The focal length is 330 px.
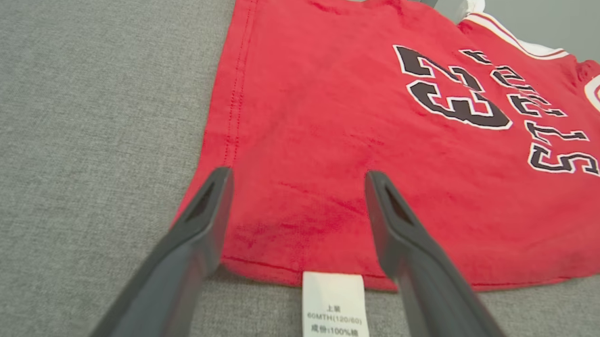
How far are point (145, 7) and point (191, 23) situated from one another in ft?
0.124

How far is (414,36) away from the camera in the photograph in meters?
0.327

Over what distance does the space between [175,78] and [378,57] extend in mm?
158

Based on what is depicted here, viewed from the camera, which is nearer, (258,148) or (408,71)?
(258,148)

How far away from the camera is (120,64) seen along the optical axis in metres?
0.196

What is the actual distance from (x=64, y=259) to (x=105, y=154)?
0.052 metres

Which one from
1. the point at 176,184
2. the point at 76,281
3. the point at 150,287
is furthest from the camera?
the point at 176,184

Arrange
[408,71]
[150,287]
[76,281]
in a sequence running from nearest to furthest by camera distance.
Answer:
[150,287]
[76,281]
[408,71]

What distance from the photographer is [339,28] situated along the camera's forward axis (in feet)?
0.967

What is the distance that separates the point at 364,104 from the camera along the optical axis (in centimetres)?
21.9

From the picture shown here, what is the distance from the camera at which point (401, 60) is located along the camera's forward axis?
0.279 m

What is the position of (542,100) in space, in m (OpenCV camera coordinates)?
(0.224, -0.063, 0.308)

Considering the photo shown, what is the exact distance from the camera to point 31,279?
0.390ft

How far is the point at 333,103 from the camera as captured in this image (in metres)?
0.208

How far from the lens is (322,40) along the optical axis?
0.275 metres

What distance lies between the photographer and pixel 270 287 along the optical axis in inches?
5.59

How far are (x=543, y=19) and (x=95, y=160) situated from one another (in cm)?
90.9

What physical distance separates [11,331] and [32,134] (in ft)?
0.295

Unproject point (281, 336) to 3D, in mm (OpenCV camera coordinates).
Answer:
(-8, 67, 133)

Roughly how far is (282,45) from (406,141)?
118mm

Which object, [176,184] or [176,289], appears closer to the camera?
[176,289]

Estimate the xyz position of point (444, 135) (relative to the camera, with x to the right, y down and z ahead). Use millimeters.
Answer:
(97, -23, 227)

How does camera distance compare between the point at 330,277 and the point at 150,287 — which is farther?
the point at 330,277
